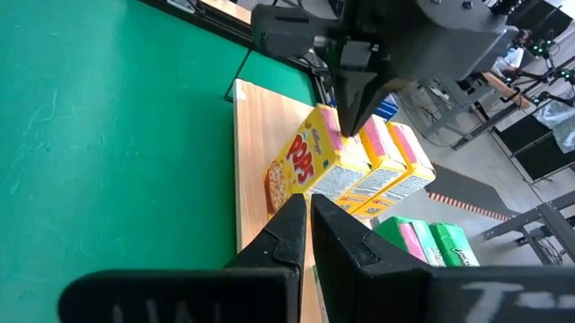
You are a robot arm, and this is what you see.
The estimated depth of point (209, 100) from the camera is 18.1 in.
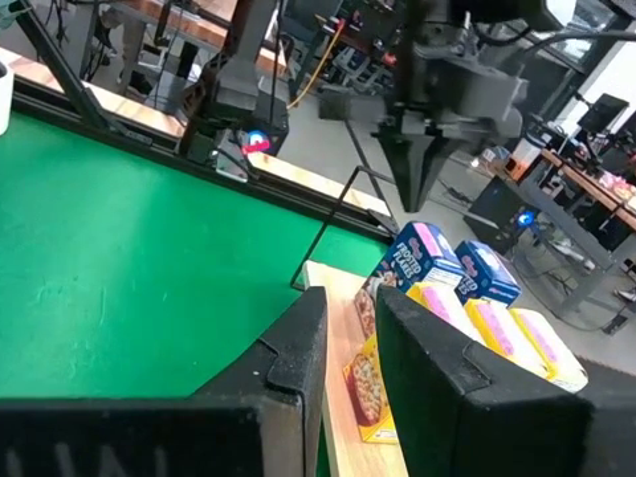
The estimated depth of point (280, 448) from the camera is 1.7 in.
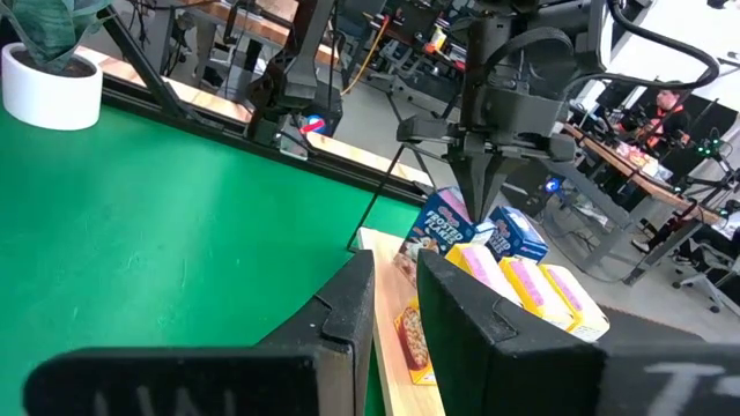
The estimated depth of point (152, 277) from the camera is 14.7 in.
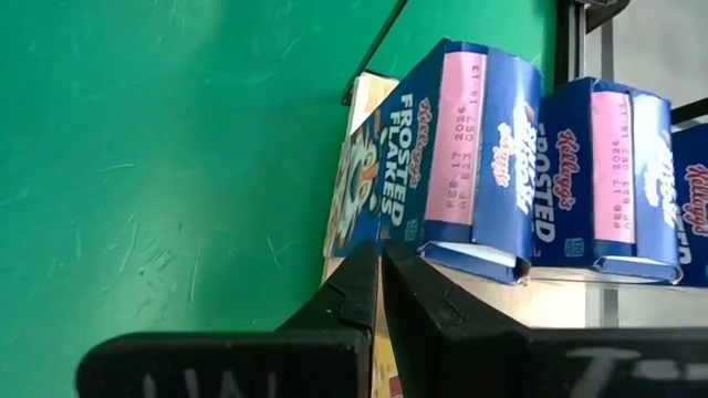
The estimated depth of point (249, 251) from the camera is 9.7 in.
